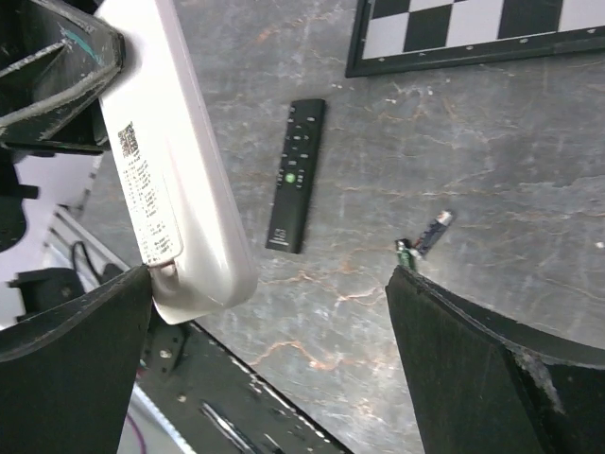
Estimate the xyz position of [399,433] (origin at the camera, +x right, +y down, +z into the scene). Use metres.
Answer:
(0.075, 0.161, 0.321)

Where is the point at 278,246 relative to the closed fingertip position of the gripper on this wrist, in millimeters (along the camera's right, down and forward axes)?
(-12, 1, 245)

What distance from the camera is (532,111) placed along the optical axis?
0.993 feet

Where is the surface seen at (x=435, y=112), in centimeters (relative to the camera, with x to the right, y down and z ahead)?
(10.8, -9.4, 34.2)

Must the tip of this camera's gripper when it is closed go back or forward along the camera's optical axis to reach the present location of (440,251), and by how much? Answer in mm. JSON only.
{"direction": "forward", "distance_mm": 175}

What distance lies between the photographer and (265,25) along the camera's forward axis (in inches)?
18.33

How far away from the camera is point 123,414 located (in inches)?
4.59

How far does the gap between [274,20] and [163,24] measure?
0.354 meters

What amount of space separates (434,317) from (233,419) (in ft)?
1.185

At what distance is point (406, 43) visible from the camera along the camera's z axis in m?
0.342

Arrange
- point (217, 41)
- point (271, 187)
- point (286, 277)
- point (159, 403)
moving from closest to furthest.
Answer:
point (286, 277) → point (271, 187) → point (159, 403) → point (217, 41)

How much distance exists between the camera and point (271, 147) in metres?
0.434

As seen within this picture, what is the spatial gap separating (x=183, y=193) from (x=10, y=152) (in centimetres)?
19.0

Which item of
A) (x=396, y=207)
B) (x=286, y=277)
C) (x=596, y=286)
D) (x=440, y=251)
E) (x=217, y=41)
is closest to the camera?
(x=596, y=286)

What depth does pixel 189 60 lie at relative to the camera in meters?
0.148

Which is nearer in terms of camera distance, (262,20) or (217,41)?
(262,20)

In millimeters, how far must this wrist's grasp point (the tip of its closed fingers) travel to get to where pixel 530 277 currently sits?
219

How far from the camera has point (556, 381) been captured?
0.063 metres

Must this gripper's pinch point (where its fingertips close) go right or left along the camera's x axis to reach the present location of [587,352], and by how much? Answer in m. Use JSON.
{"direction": "right", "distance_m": 0.064}

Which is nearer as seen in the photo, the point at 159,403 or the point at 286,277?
the point at 286,277

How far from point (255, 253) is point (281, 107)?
0.157 metres

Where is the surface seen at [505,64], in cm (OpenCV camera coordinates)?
(15.2, -12.2, 31.7)

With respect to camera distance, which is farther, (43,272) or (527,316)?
(43,272)

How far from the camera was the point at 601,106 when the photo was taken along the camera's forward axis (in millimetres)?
281

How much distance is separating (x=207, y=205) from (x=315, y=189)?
26.6 cm

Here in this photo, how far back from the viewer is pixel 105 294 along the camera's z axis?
4.27 inches

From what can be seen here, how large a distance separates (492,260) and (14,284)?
43.9 cm
